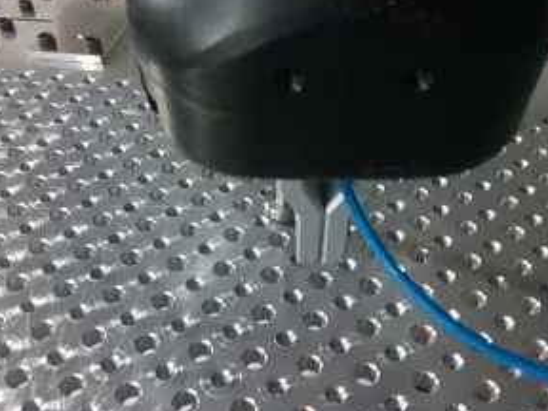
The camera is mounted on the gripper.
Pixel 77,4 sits 41 cm from the camera.
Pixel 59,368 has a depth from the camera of 21 cm.
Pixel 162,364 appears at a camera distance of 21 cm.
